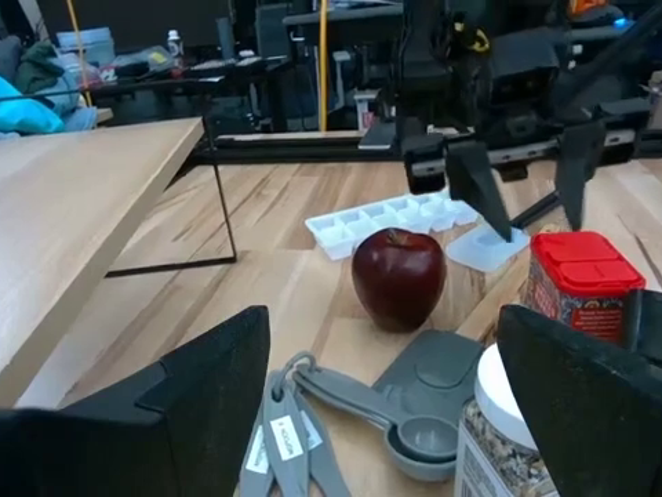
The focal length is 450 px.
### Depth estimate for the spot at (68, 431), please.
Roughly 4.2 centimeters.

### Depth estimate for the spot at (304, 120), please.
Roughly 298.6 centimeters.

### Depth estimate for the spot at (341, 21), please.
Roughly 100.2 centimeters.

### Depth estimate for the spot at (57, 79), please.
Roughly 137.7 centimeters.

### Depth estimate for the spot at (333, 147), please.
Roughly 78.5 centimeters.

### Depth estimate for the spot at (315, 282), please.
Roughly 44.7 centimeters.

